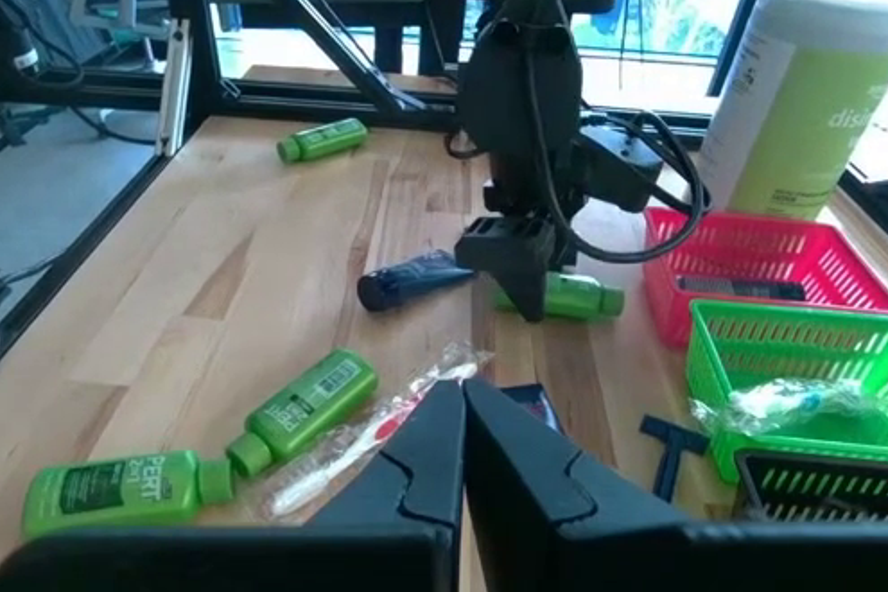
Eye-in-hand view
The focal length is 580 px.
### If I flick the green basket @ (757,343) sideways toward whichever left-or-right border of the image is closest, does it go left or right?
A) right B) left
A

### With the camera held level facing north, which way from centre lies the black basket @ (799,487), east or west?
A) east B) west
A

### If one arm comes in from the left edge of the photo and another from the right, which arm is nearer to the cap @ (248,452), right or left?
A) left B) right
A

